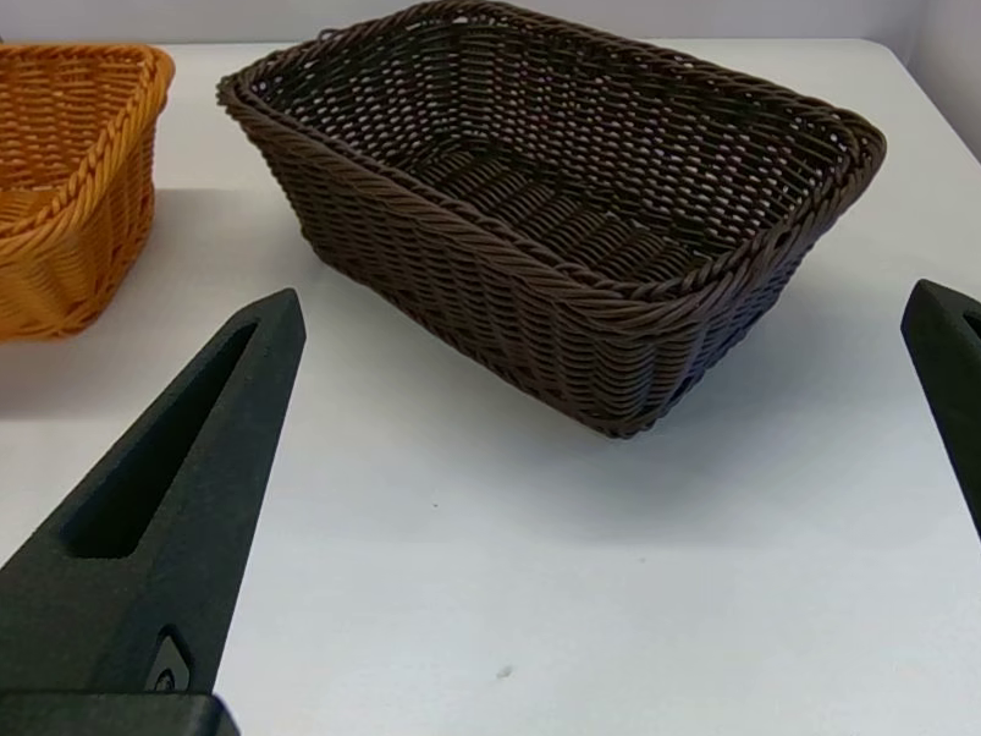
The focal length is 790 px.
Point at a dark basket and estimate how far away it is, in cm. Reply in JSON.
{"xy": [619, 406], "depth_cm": 37.1}
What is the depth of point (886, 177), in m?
0.582
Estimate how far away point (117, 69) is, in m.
0.505
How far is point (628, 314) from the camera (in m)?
0.310
